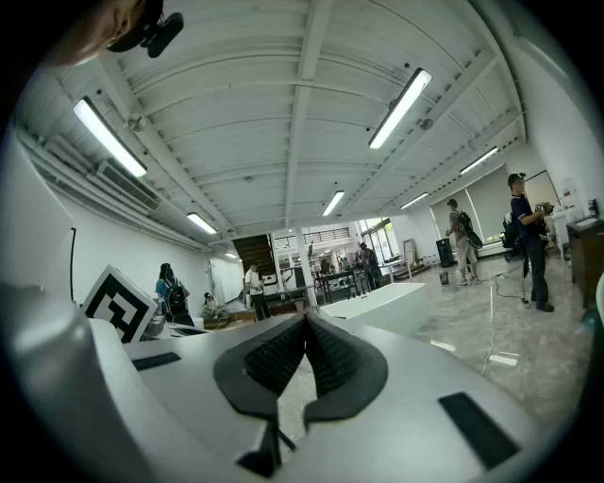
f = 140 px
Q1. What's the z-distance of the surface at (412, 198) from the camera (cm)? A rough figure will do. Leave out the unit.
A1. 360

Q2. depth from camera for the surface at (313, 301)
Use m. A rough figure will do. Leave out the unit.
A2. 4.26

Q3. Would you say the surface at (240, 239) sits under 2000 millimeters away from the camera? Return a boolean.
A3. false

